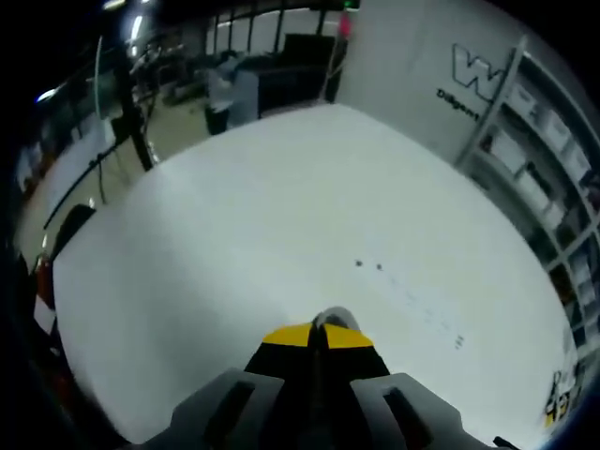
Ranking pixel (144, 247) and pixel (304, 124) by depth, the farther comes out as pixel (304, 124).
Looking at pixel (192, 109) and pixel (265, 167), the camera sits closer to pixel (265, 167).
From the viewpoint of this photo, pixel (454, 353) is 0.22 meters away.
Checking pixel (230, 103) against pixel (444, 345), the farther from the camera turns out to be pixel (230, 103).
distance from pixel (304, 124) to pixel (192, 109) is roughly 2.79 meters
